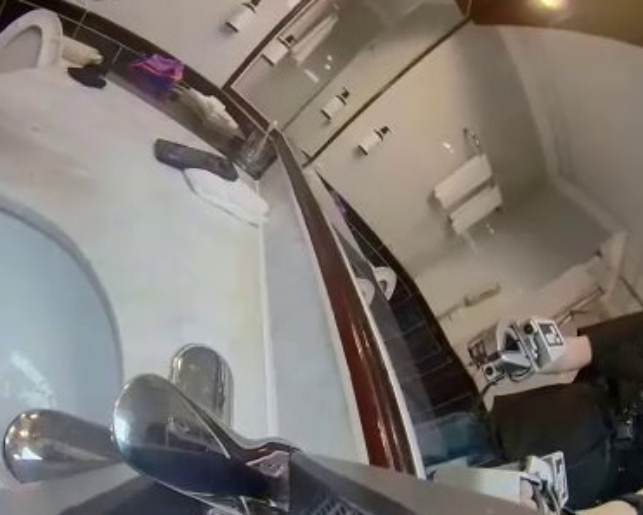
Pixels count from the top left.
Which of point (x=163, y=475) or point (x=35, y=176) is the shorter distance from the camera? Answer: Point (x=163, y=475)
Please verify whether the lens is less than 0.1 metres from point (x=132, y=325). Answer: No
Depth to point (x=167, y=167), please. Answer: 0.412 metres
what is distance between point (x=208, y=314) and point (x=84, y=319) Answer: 0.134 metres
